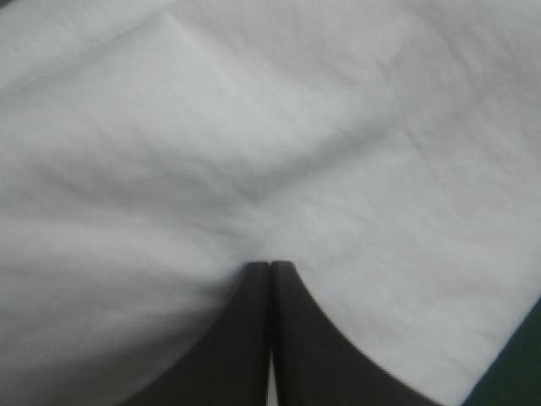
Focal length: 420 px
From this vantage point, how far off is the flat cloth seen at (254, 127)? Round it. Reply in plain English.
I'd estimate 5 inches.
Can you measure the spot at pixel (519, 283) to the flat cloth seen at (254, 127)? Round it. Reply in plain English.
Roughly 5 inches in a straight line.
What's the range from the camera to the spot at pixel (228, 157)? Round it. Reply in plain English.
Roughly 5 inches.
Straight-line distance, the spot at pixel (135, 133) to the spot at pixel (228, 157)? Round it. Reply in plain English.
~1 inch
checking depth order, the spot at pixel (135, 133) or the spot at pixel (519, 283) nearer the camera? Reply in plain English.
The spot at pixel (135, 133), by the look of it.
